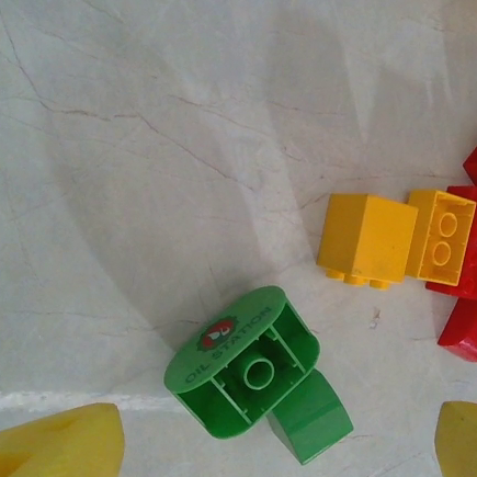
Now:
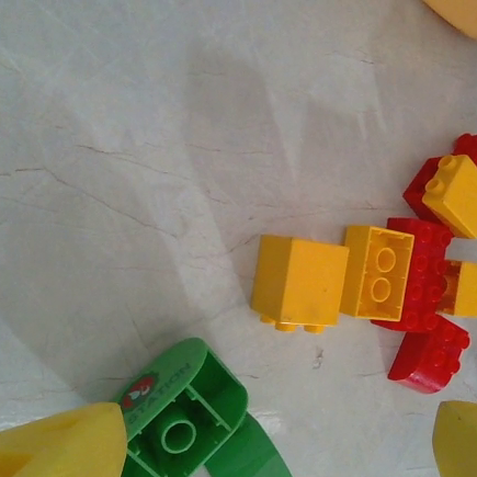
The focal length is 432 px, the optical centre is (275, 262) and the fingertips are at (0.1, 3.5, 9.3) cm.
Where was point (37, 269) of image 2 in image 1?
[129, 211]
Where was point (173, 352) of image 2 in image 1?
[249, 298]
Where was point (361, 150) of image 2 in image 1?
[427, 117]
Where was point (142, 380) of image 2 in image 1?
[220, 323]
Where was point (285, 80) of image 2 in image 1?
[361, 43]
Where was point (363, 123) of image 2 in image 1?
[431, 90]
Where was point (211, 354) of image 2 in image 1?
[287, 301]
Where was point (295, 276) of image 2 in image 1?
[368, 231]
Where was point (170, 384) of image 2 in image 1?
[252, 325]
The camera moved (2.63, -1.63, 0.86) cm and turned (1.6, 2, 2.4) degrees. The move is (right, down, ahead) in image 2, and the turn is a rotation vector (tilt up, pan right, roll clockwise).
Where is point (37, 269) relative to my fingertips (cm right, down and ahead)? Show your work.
Same point in image 1: (129, 211)
Lens distortion: small
With the camera's turn undone = (129, 211) rotated by (-1.6, -2, -2.4) degrees = (111, 229)
Shift in x = 111 - 37 = 74 px
Pixels from centre = 111 - 275 = -164 px
Depth = (focal length × move right - pixels from centre × move ahead) / shift = (432 × 2.63 - (-164) × 0.86) / 74 = (1136.16 - (-141.04)) / 74 = 1277.2 / 74 = 17.3 cm
Right of the camera = (x - centre x) × depth / focal length = (37 - 275) × 17.3 / 432 = -9.5 cm
Down from the camera = (y - centre y) × depth / focal length = (269 - 262) × 17.3 / 432 = 0.3 cm
From the fingertips = (right, down, depth) - fingertips = (-9.5, 0.3, 17.3) - (0.1, 3.5, 9.3) = (-9.6, -3.2, 8.0) cm
Would the fingertips close on that exact spot? no
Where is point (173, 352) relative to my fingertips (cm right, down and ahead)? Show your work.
Same point in image 1: (249, 298)
Lens distortion: small
With the camera's turn undone = (249, 298) rotated by (-1.6, -2, -2.4) degrees = (236, 312)
Shift in x = 236 - 173 = 63 px
Pixels from centre = 236 - 275 = -39 px
Depth = (focal length × move right - pixels from centre × move ahead) / shift = (432 × 2.63 - (-39) × 0.86) / 63 = (1136.16 - (-33.54)) / 63 = 1169.7 / 63 = 18.6 cm
Right of the camera = (x - centre x) × depth / focal length = (173 - 275) × 18.6 / 432 = -4.4 cm
Down from the camera = (y - centre y) × depth / focal length = (352 - 262) × 18.6 / 432 = 3.9 cm
From the fingertips = (right, down, depth) - fingertips = (-4.4, 3.9, 18.6) - (0.1, 3.5, 9.3) = (-4.5, 0.4, 9.3) cm
Would the fingertips close on that exact spot? no
